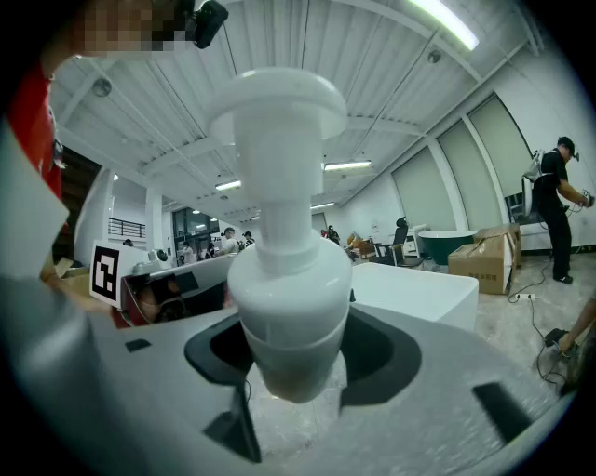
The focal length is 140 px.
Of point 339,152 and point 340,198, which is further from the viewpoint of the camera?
point 340,198

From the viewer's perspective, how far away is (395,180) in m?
3.62

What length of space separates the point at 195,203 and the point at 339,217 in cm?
538.7

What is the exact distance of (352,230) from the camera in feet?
19.62

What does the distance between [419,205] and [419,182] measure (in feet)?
1.99

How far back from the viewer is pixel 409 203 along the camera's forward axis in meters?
3.30

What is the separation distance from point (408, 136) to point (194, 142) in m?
4.46

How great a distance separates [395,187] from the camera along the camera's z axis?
364.3 centimetres

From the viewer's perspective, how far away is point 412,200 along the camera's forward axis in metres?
3.19

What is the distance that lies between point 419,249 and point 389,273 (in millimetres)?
2532

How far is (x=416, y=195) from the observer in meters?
3.01

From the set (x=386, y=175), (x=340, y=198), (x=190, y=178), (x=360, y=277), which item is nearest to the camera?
(x=360, y=277)

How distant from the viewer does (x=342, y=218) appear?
19.231 feet

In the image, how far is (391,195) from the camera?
3827mm

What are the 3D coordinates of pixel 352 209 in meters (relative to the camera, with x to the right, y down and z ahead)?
(2.325, -1.122, 5.836)

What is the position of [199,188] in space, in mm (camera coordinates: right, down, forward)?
(-2635, -1257, 3186)

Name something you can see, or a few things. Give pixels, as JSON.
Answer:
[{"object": "bottle", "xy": [285, 278]}, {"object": "bathtub", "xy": [447, 248]}]

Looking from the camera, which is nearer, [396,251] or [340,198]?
[396,251]
